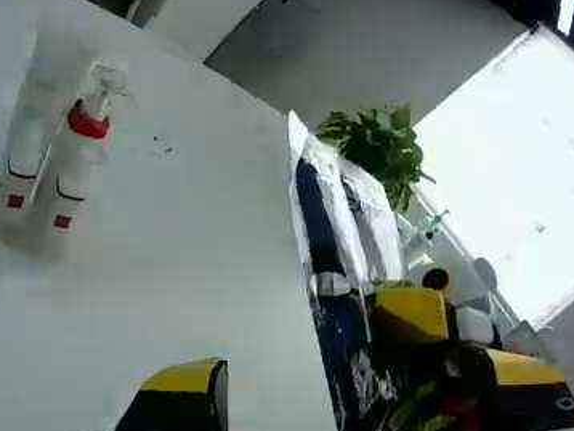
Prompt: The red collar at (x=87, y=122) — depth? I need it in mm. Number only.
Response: 240

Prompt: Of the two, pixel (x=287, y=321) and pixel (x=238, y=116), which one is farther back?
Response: pixel (x=238, y=116)

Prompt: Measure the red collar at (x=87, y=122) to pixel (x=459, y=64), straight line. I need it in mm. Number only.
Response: 2611

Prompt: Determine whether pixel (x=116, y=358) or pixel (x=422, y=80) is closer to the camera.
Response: pixel (x=116, y=358)

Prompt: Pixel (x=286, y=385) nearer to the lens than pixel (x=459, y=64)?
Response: Yep

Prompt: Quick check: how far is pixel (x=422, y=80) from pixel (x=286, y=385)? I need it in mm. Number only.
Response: 2479

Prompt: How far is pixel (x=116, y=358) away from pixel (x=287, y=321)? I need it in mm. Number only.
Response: 277

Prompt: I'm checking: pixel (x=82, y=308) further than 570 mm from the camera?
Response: Nope

